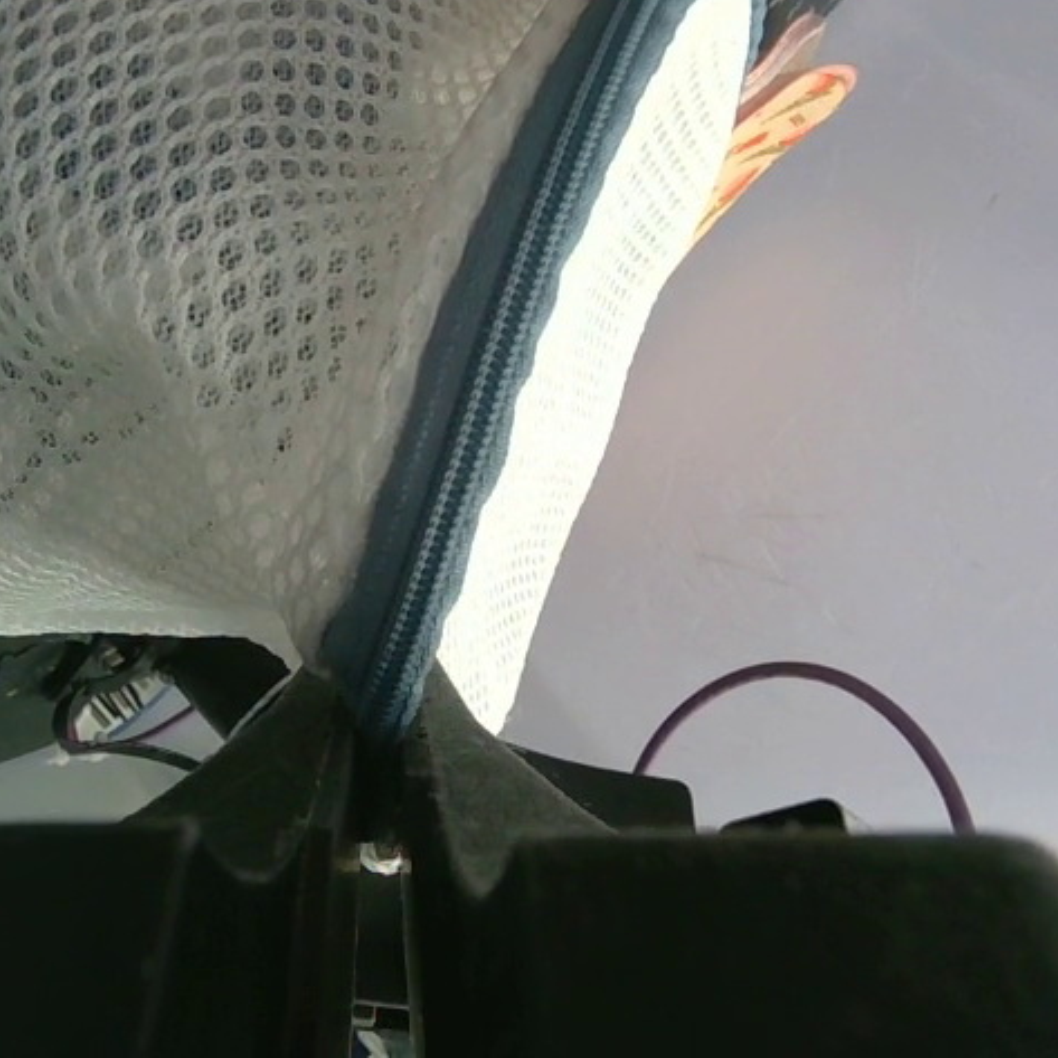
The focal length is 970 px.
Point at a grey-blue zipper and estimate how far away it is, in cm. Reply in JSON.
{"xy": [379, 643], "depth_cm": 10.8}
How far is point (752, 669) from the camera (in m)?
0.701
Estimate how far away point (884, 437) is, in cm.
66.3
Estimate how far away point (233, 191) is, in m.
0.115
